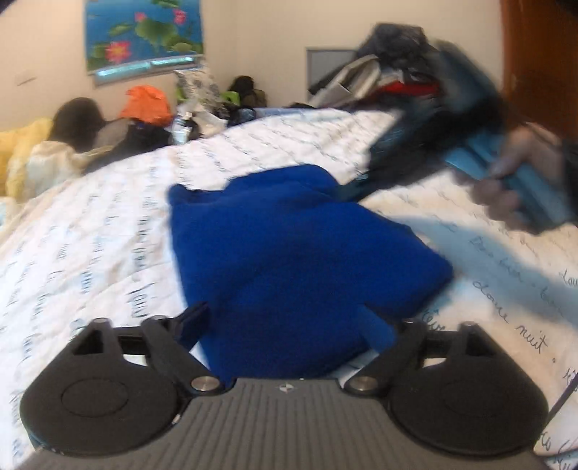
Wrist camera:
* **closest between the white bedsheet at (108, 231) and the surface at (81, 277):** The surface at (81, 277).
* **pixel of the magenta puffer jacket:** No magenta puffer jacket visible.
